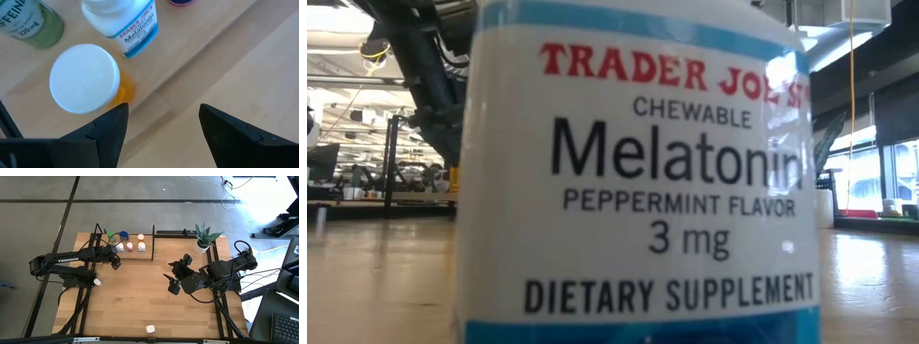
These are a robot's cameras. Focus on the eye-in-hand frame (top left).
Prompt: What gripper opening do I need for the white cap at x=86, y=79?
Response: To fit around the white cap at x=86, y=79, the fingers should spread 44 millimetres.

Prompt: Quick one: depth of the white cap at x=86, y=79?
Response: The white cap at x=86, y=79 appears at a camera distance of 92 millimetres.

